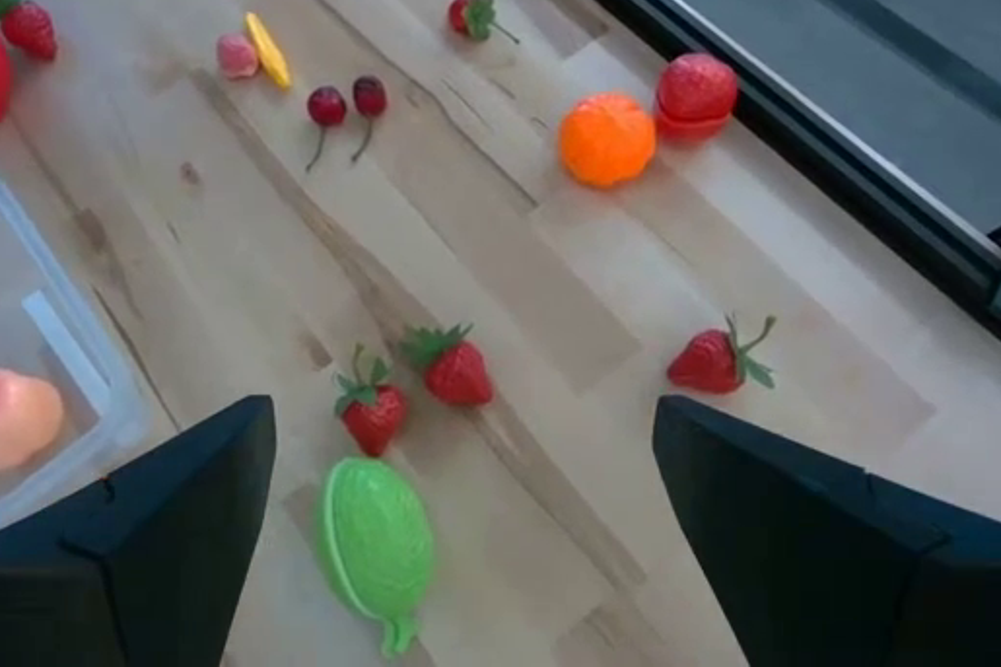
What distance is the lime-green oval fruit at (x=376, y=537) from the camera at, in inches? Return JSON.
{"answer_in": 10.5}
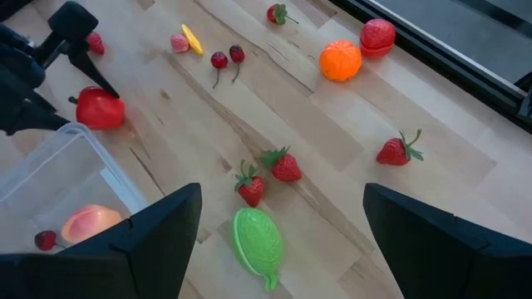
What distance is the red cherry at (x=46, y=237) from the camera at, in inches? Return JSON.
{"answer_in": 12.8}
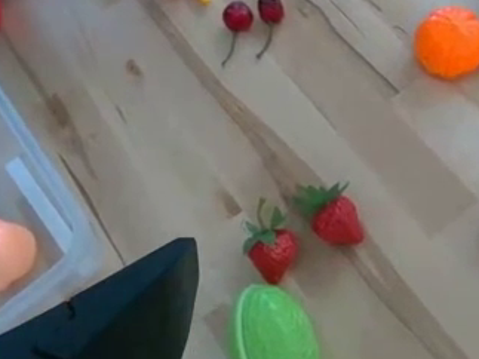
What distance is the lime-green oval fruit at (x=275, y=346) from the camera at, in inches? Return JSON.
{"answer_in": 10.5}
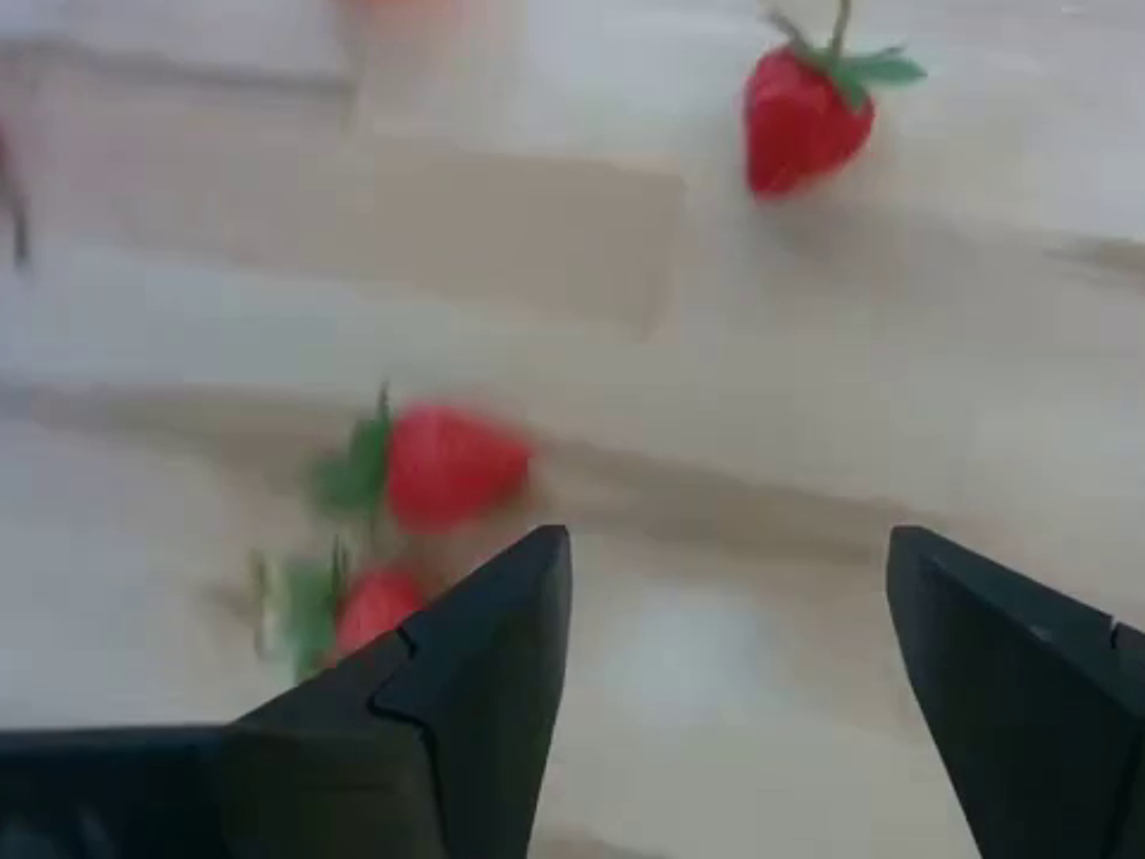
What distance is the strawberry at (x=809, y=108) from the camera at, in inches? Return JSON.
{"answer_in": 6.9}
